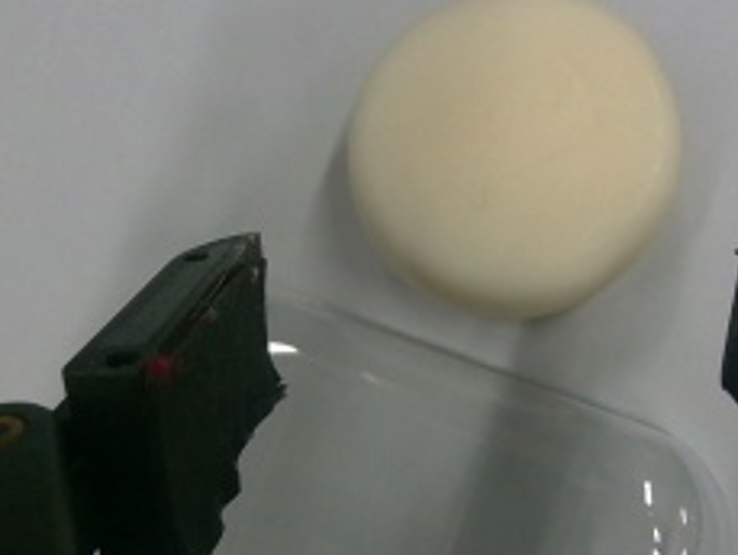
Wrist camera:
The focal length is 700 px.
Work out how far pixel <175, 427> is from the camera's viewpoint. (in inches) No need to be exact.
3 in
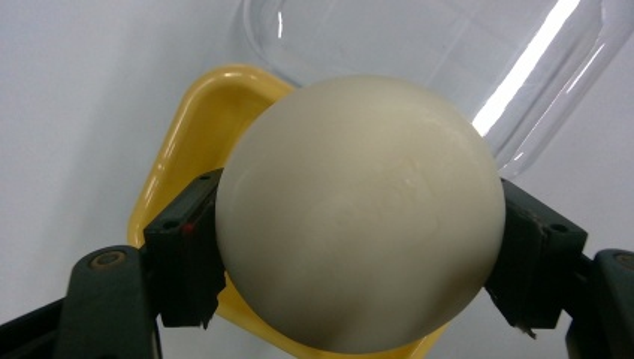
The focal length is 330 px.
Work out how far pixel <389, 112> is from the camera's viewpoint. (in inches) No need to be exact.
3 in
